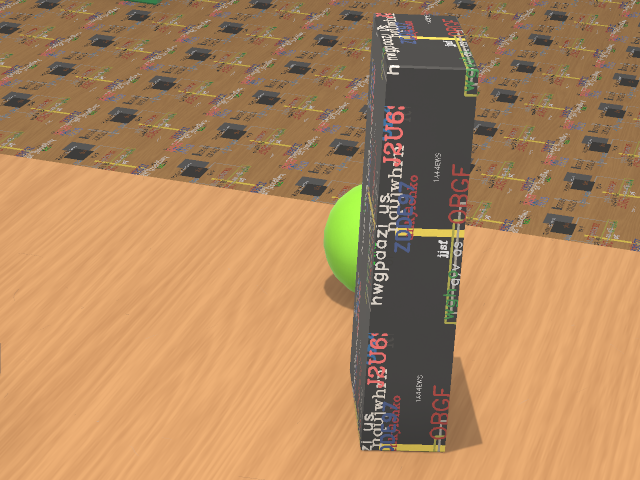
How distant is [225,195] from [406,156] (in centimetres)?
34.6

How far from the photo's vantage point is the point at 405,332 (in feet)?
2.69

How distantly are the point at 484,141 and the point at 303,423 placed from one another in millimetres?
2299

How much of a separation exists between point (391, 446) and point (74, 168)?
1.255ft

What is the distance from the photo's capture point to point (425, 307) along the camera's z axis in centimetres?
81.4

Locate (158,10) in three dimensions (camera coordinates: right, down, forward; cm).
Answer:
(-32.0, -45.5, 375.5)

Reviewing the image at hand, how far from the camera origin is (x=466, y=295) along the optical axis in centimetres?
100.4

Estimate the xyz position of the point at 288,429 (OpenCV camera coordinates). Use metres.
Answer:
(-0.014, 0.086, 0.855)

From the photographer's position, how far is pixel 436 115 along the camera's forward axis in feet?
2.56

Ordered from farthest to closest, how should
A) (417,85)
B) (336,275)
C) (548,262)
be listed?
(548,262) > (336,275) > (417,85)

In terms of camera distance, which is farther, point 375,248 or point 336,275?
point 336,275

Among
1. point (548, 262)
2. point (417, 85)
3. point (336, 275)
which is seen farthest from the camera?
point (548, 262)

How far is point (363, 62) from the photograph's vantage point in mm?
3504

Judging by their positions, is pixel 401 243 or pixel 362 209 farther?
pixel 362 209

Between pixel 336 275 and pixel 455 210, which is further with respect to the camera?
pixel 336 275

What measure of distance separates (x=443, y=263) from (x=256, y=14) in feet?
9.84

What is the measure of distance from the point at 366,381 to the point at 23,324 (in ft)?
0.67

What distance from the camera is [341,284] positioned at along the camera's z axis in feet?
3.31

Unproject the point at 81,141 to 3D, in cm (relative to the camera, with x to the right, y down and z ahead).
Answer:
(-38.1, -15.7, 302.4)

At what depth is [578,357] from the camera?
37.05 inches

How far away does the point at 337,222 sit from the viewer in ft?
3.19

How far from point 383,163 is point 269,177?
7.003 ft

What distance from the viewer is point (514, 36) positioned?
12.204ft
